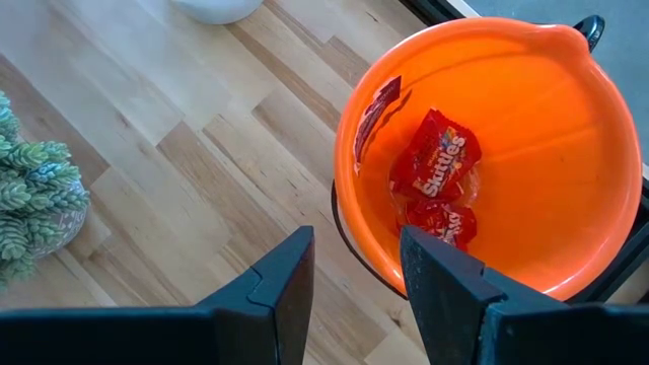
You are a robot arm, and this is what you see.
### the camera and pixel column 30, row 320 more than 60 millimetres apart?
Nope

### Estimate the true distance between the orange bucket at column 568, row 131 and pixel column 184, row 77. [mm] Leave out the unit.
331

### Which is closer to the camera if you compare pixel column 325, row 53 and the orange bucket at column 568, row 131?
orange bucket at column 568, row 131

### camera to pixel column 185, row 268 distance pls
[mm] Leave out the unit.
314

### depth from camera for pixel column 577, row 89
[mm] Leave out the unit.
191

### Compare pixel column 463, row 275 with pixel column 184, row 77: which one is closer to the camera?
pixel column 463, row 275

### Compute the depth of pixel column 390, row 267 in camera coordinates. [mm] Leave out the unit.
176

